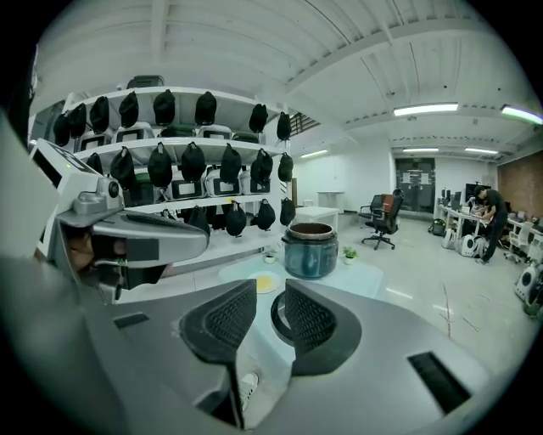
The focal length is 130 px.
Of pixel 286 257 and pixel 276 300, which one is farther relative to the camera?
pixel 286 257

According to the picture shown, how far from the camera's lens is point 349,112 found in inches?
86.56

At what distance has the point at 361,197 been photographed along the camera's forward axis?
3758 millimetres

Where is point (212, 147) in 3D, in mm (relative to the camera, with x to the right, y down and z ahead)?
(-424, -510, 830)

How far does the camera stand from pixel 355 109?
202.9cm

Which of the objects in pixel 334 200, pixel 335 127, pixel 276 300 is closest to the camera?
pixel 276 300

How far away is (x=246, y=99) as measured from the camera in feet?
2.859

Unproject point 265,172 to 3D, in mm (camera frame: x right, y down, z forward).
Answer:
(-33, -351, 978)

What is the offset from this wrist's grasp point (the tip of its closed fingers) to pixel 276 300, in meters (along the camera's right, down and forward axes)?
(0.029, 0.245, 0.301)

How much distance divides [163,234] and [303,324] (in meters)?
0.143

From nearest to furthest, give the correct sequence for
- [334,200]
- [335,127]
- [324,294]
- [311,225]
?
[324,294]
[311,225]
[335,127]
[334,200]

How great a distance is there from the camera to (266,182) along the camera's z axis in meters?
1.063

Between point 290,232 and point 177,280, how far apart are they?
4.708 ft

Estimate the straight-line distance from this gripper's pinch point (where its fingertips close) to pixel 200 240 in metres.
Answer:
0.069

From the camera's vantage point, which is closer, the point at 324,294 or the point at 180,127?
the point at 324,294

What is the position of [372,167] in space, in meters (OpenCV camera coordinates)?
(3.333, -1.582, 3.343)

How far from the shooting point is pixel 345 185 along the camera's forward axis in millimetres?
4111

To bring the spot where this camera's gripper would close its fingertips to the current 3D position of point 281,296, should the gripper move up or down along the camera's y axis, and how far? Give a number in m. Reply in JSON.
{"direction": "down", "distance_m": 0.235}

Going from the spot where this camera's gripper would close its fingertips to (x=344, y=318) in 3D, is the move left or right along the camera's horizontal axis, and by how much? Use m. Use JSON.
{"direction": "right", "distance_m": 0.051}

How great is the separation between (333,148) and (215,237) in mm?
5085

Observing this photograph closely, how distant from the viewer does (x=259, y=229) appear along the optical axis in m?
1.535

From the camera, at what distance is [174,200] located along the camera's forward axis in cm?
86.2

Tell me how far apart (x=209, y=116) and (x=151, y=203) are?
2.447 ft

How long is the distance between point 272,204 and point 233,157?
967mm

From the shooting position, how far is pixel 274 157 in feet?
4.668

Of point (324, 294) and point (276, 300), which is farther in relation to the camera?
point (276, 300)

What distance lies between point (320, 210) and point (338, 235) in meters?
1.394
